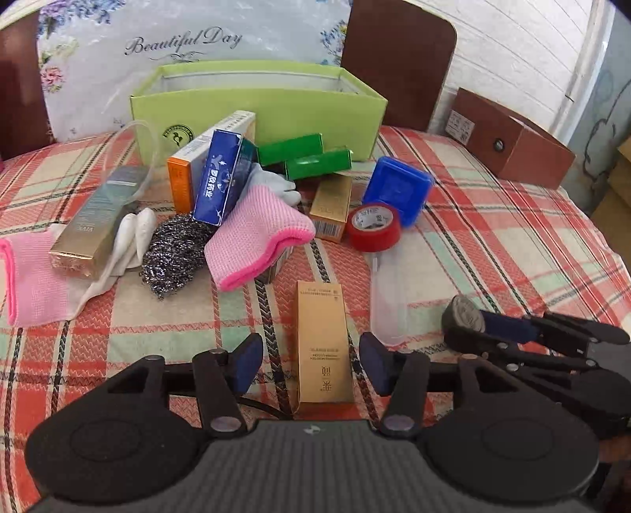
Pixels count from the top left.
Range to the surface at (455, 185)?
376 mm

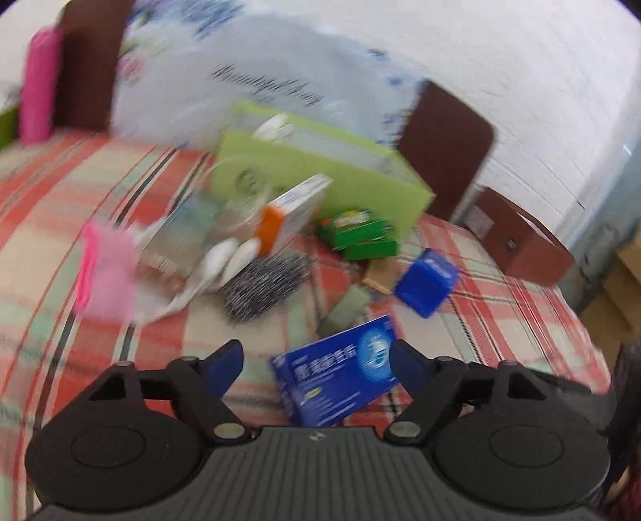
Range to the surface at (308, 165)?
321 mm

